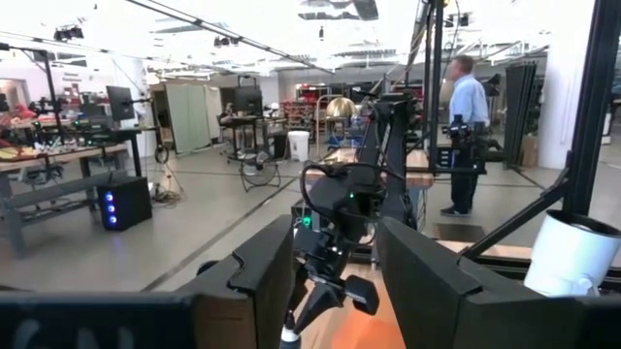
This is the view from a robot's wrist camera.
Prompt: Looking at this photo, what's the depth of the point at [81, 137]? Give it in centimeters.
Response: 344.7 centimeters.

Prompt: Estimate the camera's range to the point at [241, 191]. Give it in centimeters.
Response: 443.4 centimeters.

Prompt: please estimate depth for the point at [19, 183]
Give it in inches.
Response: 129.7 inches.

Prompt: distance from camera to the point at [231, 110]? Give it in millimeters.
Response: 5316 millimeters.

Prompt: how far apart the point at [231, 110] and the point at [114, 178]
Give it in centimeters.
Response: 238.6 centimeters.

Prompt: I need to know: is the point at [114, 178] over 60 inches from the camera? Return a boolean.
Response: True

